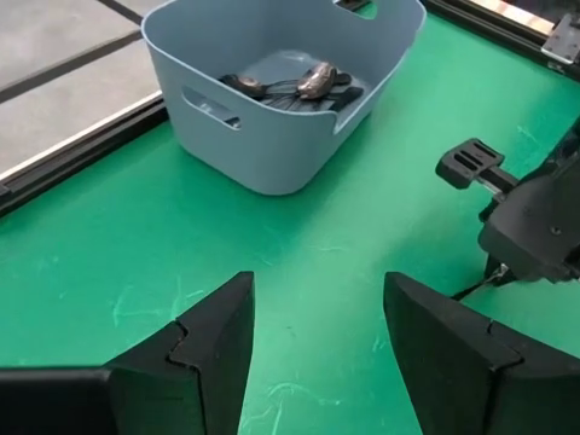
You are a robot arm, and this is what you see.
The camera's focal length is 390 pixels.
- How much more distant from the viewpoint is the point at <93, 129> than the point at <222, 343>? In inches, please.
- Roughly 11.9 inches.
- Range to the point at <481, 127>? In inches, please.
- Roughly 19.8 inches from the viewpoint.
- what is distance between the point at <102, 225> and the point at <93, 129>
In inches, please.
- About 4.1 inches, straight-line.
- Camera distance of the point at <102, 225>? In inches, please.
- The point at <102, 225> sits about 13.0 inches away.
- The point at <35, 282> is less than 6 inches from camera, true? Answer yes or no.
- No
